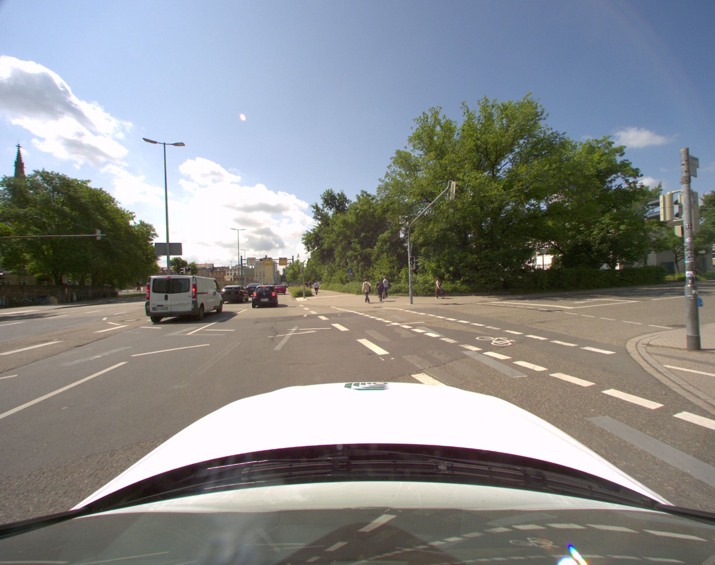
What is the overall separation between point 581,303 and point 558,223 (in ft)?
47.9

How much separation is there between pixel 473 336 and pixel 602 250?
27.9m

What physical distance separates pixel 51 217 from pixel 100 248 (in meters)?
5.70

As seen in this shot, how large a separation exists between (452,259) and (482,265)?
242 centimetres

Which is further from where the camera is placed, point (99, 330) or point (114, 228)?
point (114, 228)

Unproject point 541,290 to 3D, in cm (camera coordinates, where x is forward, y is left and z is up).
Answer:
(2333, -1559, -84)

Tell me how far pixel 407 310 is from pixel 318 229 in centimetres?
4510

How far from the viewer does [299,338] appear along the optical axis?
23.9 feet

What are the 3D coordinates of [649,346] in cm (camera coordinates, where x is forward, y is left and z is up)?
(564, -606, -136)

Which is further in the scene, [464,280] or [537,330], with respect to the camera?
[464,280]

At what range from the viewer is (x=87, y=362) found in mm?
5496

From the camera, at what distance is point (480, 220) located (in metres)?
22.6

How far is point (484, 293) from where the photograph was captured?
2222cm

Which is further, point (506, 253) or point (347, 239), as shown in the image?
point (347, 239)

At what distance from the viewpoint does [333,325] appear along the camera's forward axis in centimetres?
920

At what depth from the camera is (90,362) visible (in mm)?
5501

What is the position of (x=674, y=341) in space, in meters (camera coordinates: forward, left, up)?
(5.93, -6.91, -1.32)

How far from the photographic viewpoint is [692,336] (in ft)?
20.7

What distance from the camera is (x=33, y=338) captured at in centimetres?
828

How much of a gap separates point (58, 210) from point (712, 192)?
96.4 meters

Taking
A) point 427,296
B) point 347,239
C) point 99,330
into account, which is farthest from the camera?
point 347,239

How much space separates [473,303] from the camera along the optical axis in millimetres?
17392

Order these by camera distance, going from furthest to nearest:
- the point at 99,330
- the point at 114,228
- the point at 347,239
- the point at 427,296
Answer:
the point at 114,228 → the point at 347,239 → the point at 427,296 → the point at 99,330
